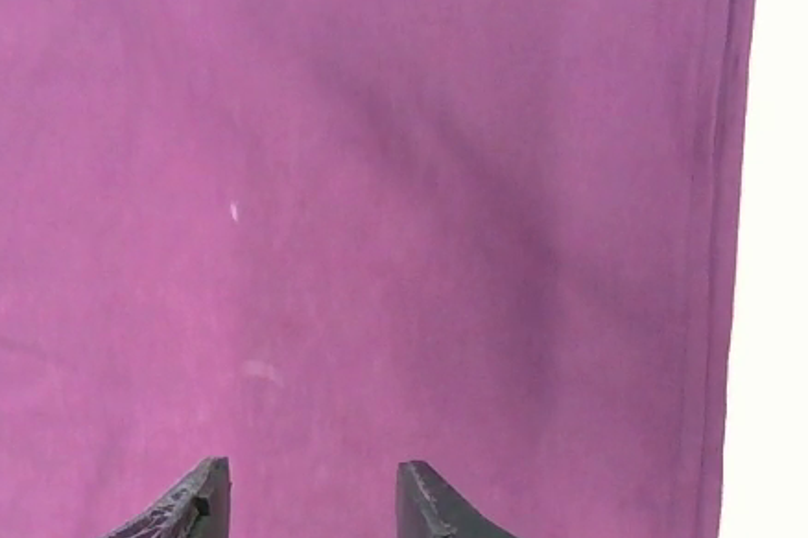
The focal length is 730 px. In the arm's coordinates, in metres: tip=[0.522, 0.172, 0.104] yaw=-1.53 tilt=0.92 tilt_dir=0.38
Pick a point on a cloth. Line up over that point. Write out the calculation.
Cloth: at (321, 205)
Going straight down, the gripper lands at: (414, 434)
Gap right in the image ≈ -0.030 m
Gap up in the image ≈ 0.070 m
Image right, in the arm's axes = (cos(yaw), sin(yaw)) = (cos(-1.53), sin(-1.53)) = (0.041, -0.999)
Image up, in the arm's axes = (-sin(yaw), cos(yaw)) = (0.999, 0.041)
Move = gap right × image right + gap up × image up = -0.030 × (0.041, -0.999) + 0.070 × (0.999, 0.041) = (0.069, 0.033) m
Goal = tip + move = (0.522, 0.172) + (0.069, 0.033) = (0.591, 0.205) m
Length of the move = √(0.069² + 0.033²) = 0.076 m
Lined up already (within 0.02 m)? 0.076 ≥ 0.02, so no
